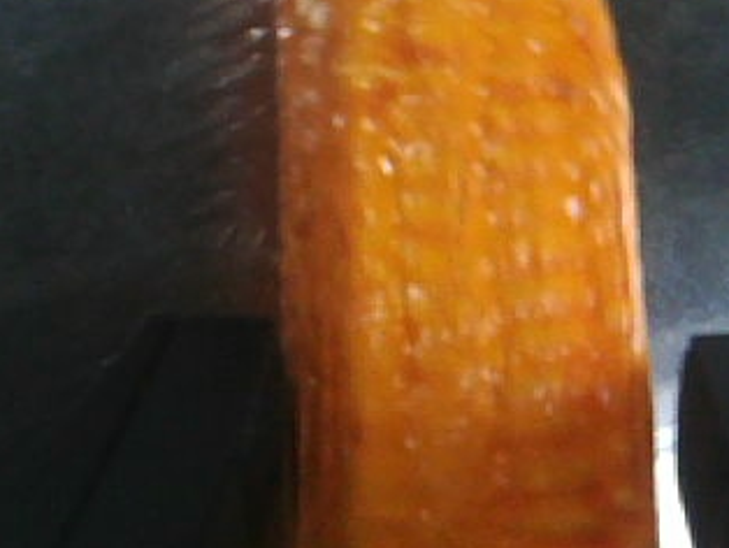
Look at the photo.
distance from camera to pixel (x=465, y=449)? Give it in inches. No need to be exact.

It's 4 inches away.

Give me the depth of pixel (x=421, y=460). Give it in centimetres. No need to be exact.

The depth is 11 centimetres.

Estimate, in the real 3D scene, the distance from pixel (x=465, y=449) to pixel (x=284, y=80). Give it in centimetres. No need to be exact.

5 centimetres

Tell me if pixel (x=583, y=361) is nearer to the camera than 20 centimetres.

Yes

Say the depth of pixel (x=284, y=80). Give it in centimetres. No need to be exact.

Roughly 13 centimetres.

